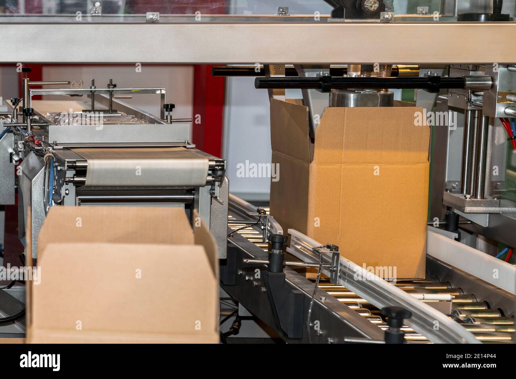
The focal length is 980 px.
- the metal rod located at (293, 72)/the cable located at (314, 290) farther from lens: the metal rod
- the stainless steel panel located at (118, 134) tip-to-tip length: 0.32 m
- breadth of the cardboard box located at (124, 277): 0.29 m
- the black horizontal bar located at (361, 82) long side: 0.46 m
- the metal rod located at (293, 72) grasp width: 0.03 m
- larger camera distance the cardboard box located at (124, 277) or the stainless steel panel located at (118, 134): the stainless steel panel
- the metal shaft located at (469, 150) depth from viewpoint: 2.50 m
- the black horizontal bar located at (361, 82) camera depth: 2.11 m
